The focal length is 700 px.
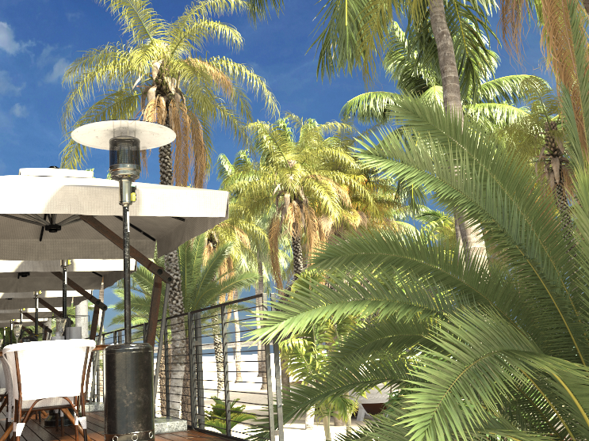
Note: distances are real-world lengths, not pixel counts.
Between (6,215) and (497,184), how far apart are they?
4.24 metres

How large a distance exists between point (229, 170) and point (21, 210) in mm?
42323

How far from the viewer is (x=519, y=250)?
186 inches

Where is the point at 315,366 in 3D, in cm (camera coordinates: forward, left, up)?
(1403, -43, -289)

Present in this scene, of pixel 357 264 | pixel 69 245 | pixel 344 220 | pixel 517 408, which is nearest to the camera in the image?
pixel 517 408

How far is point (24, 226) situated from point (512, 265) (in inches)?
181

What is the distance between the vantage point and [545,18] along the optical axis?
23.1 feet

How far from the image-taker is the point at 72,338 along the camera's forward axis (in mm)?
5880

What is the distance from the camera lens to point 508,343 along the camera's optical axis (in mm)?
3808

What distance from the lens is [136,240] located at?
761 cm

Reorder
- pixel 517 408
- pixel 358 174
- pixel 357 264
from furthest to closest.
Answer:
1. pixel 358 174
2. pixel 357 264
3. pixel 517 408

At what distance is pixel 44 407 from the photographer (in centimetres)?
528

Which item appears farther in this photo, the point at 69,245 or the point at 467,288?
the point at 69,245

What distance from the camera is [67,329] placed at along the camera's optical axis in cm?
591

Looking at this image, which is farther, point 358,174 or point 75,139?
point 358,174

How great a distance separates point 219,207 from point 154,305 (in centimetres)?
136

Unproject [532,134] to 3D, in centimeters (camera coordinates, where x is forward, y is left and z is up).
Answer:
(2002, -683, 248)

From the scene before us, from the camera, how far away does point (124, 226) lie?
4712 millimetres

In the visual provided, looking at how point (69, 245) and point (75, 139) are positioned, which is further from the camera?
point (69, 245)

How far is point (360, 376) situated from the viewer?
5.17 m

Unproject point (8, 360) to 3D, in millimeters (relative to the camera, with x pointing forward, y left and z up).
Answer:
(4963, 1996, -977)

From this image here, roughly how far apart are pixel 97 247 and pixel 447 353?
12.5ft

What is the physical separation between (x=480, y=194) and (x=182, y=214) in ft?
7.28
